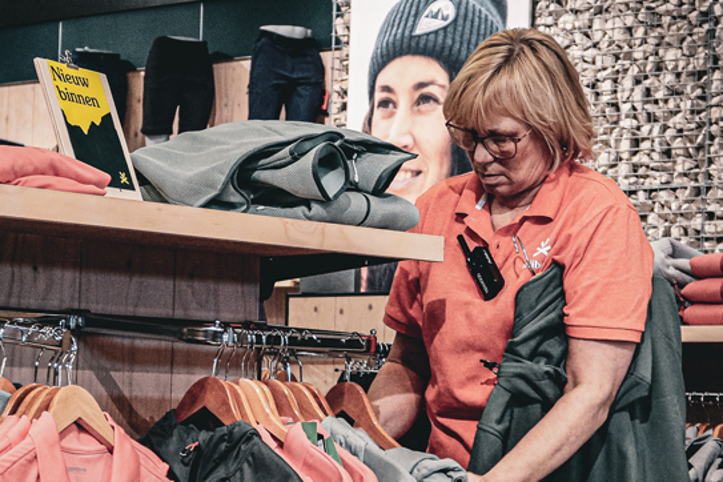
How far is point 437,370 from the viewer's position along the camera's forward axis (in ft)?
8.14

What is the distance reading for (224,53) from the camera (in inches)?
247

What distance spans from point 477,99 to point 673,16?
119 inches

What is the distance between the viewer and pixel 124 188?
105 inches

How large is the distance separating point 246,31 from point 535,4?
1.58 metres

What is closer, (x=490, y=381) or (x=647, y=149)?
(x=490, y=381)

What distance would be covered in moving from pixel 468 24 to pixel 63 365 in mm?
3785

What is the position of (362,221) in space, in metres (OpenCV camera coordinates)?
(0.00, -0.04, 2.29)

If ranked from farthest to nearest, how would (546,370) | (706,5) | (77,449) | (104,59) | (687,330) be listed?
(104,59) → (706,5) → (687,330) → (546,370) → (77,449)

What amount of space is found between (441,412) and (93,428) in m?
0.86

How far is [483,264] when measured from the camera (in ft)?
7.96

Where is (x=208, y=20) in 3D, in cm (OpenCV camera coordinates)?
(-83, -118, 636)

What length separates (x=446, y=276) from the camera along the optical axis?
2.50 metres

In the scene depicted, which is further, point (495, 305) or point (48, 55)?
point (48, 55)

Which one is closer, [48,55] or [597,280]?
[597,280]

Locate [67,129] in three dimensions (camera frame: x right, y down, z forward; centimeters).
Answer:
(-65, -24, 257)

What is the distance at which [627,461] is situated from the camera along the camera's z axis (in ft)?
7.54

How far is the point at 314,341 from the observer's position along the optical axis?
2434 millimetres

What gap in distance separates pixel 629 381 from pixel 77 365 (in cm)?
120

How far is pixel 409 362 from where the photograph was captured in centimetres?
268

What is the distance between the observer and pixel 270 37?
228 inches

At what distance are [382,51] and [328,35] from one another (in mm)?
357

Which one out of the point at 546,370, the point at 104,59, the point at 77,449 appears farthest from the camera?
the point at 104,59
